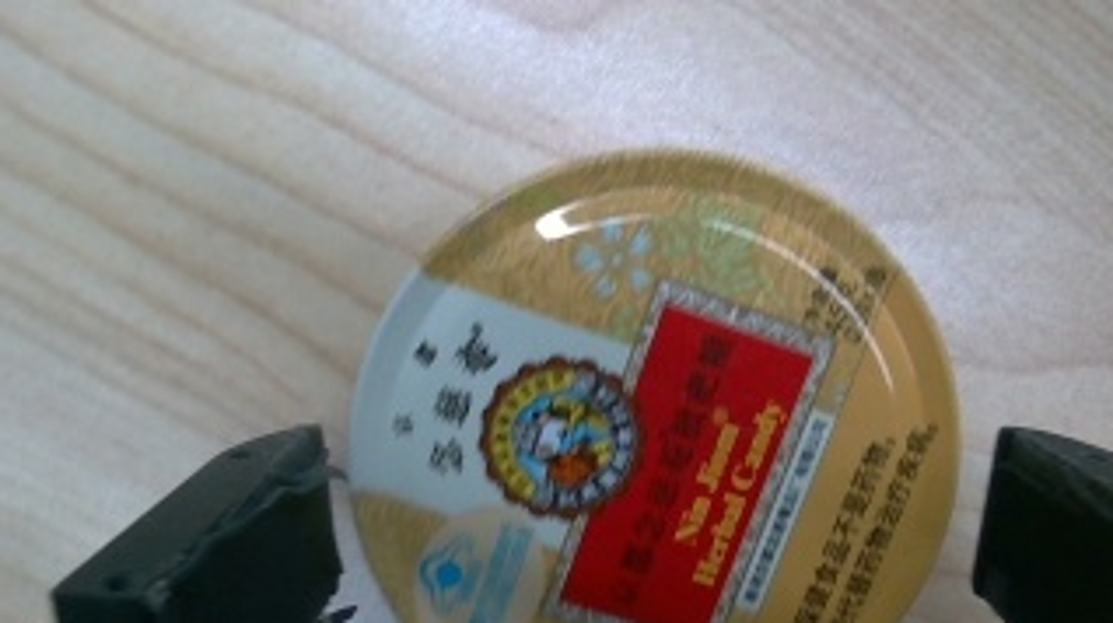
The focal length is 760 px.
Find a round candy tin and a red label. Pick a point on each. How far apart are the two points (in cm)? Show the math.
Round candy tin: pixel (652, 446), depth ≈ 8.5 cm
Red label: pixel (722, 383), depth ≈ 8.4 cm
Difference in the image plane ≈ 1.0 cm
Depth difference = 8.5 - 8.4 = 0.1 cm
Straight-line distance = √(difference in the image plane² + depth difference²) = √(1.0² + 0.1²) = 1.0 cm
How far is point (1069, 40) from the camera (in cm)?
10.2
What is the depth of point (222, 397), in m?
0.105
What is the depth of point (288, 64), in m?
0.098
